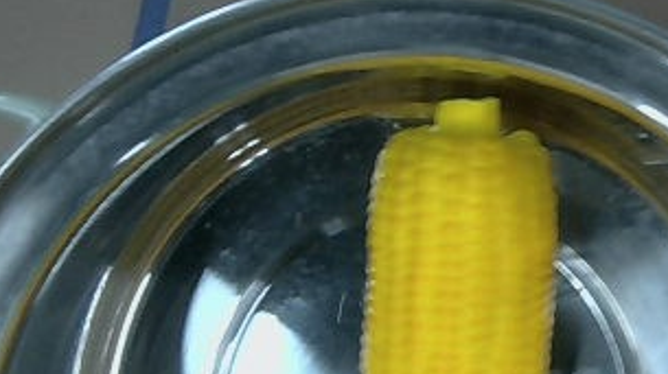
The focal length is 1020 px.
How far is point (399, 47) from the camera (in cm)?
22.6
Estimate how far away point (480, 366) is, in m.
0.258
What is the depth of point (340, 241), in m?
0.317
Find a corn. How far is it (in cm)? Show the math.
Pixel: (463, 217)
Edges: (362, 362), (545, 372)
Apparent size = √((545 − 362)² + (372 − 362)²) = 183 px
Real size ≈ 4.8 cm
Depth = focal length × real size / apparent size = 1020 × 4.8 / 183 = 26.8 cm
